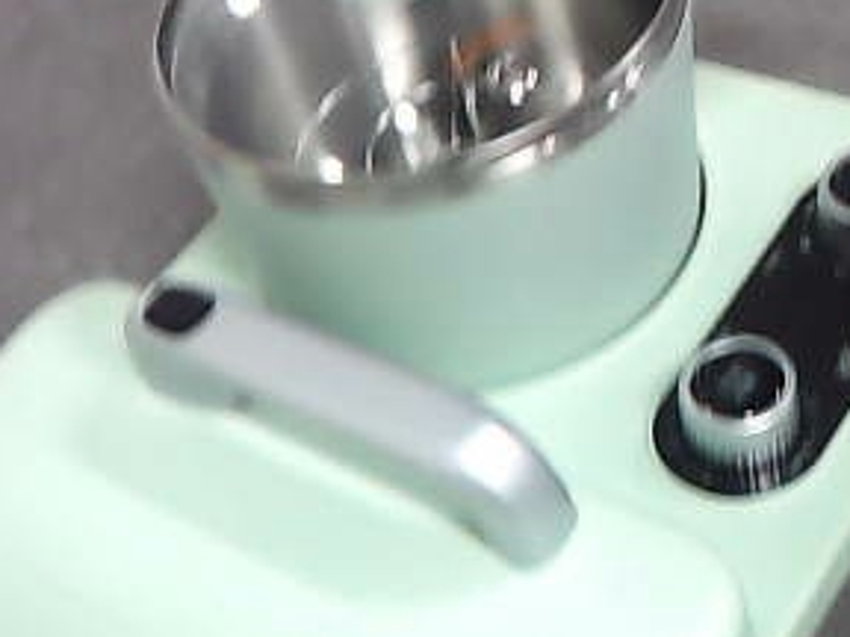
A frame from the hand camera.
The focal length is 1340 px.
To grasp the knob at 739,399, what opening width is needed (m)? roughly 0.033 metres
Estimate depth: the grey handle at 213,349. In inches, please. roughly 14.2 inches
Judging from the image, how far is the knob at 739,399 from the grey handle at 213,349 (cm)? roughly 14.7 centimetres
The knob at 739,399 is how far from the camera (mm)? roughly 379 millimetres
